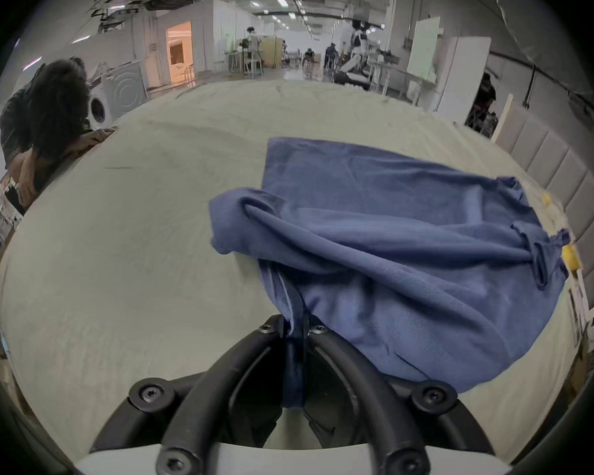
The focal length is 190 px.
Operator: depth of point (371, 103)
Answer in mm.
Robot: about 454 mm
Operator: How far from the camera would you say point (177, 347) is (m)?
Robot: about 0.09 m
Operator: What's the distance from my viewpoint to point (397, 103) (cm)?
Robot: about 54 cm
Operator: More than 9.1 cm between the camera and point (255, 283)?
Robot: yes
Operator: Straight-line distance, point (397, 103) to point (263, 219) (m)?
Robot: about 0.76 m
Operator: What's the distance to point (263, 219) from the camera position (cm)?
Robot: about 12 cm
